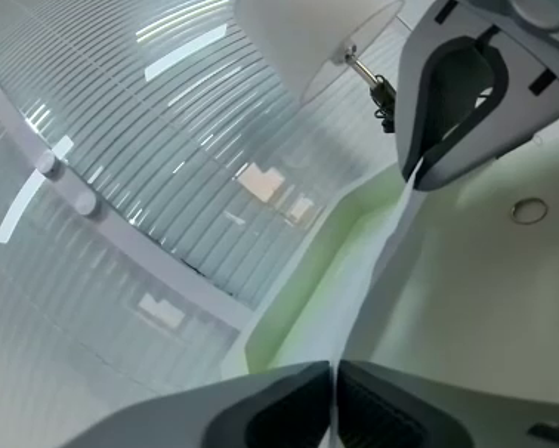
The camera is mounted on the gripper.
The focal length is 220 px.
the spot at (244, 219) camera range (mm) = 335
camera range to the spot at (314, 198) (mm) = 373
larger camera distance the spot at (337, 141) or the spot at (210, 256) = spot at (337, 141)
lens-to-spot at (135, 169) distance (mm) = 303
